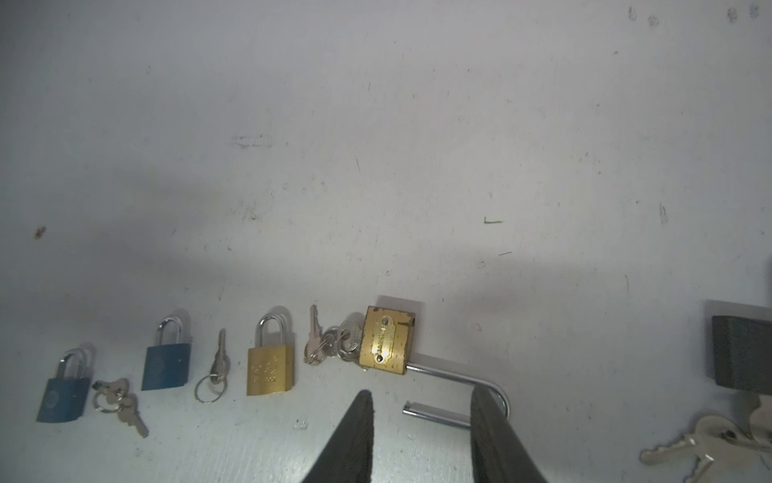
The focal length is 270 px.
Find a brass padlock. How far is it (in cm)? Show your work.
Pixel: (269, 361)
Endpoints: (248, 353), (293, 354)
Size in pixels = sqrt((293 - 248)^2 + (354 - 353)^2) = 45 px
Actual size: about 2.6 cm
Depth = focal length * actual size / size in pixels = 270 * 2.6 / 45 = 15.6 cm
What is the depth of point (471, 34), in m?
0.195
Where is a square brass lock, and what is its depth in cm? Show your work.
Pixel: (387, 333)
Endpoints: (362, 336), (411, 344)
Size in pixels = sqrt((411 - 362)^2 + (344 - 336)^2) = 50 px
Actual size: about 2.6 cm
Depth = focal length * actual size / size in pixels = 270 * 2.6 / 50 = 14.0 cm
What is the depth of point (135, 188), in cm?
22.0
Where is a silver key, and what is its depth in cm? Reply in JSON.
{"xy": [719, 455], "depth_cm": 11.3}
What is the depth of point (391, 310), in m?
0.145
